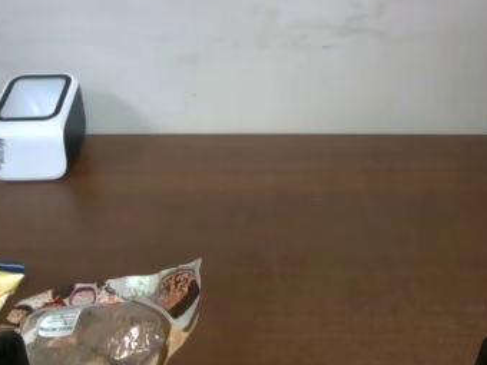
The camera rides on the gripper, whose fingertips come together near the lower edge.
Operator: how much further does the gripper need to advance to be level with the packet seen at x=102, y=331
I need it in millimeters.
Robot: approximately 150 mm
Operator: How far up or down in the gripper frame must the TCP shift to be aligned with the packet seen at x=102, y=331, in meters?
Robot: 0.128 m down
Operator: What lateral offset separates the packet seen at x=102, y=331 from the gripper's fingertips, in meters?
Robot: 0.091 m left
